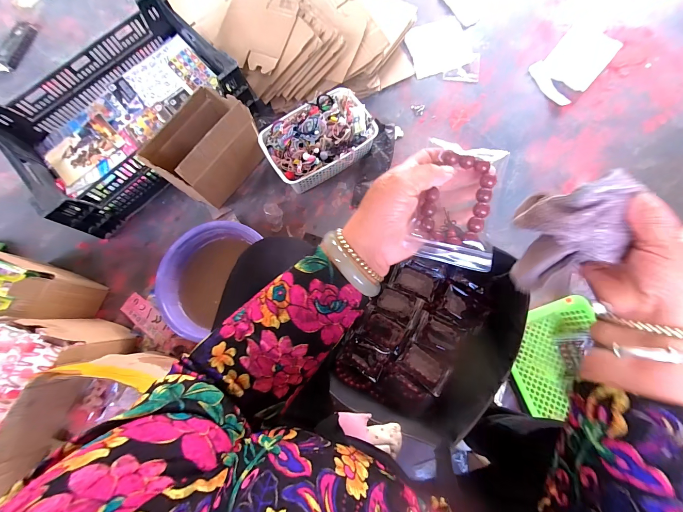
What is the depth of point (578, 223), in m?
0.284
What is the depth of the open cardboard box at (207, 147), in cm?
78.1
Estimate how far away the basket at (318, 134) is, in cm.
82.1
